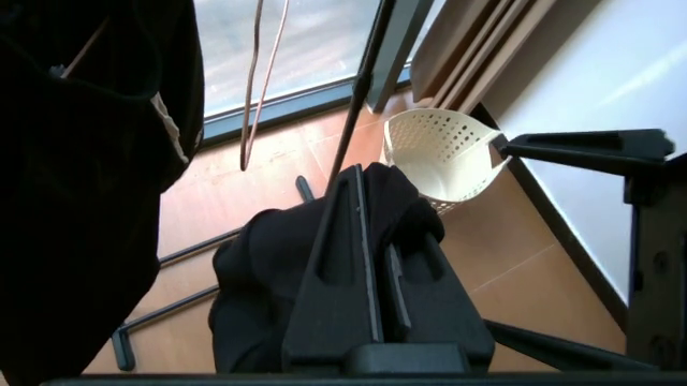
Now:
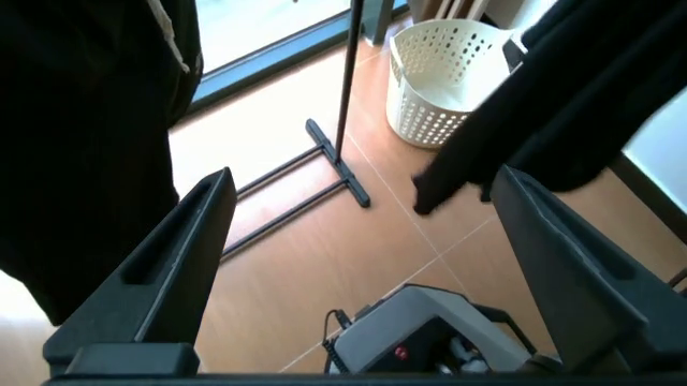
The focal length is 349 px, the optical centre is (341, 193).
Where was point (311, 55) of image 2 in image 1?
[313, 113]
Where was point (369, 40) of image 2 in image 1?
[370, 107]
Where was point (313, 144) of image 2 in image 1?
[301, 201]
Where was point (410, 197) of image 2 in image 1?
hidden
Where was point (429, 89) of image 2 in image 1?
[418, 165]
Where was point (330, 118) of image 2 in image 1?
[319, 178]
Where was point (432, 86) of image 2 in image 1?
[421, 162]
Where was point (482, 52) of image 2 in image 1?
[470, 142]
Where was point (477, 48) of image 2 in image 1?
[466, 138]
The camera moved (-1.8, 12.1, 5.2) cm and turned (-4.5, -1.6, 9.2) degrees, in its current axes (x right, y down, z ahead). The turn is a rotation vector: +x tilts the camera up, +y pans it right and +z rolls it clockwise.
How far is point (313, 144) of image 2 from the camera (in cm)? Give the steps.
Same point in image 1: (301, 201)
Lens distortion: small
Corrected for the turn = (301, 201) rotated by (4.5, 1.6, -9.2) degrees = (310, 179)
Disparity in y = 179 - 144 = 35 px
Pixels from centre = 179 - 193 = -14 px
Depth = (focal length * move down - pixels from centre * move ahead) / disparity = (349 * 12.1 - (-14) * 5.2) / 35 = (4222.9 - (-72.8)) / 35 = 4295.7 / 35 = 122.7 cm
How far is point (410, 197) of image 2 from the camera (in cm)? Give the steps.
Same point in image 1: hidden, so can't triangulate
Estimated depth ≈ 121.8 cm
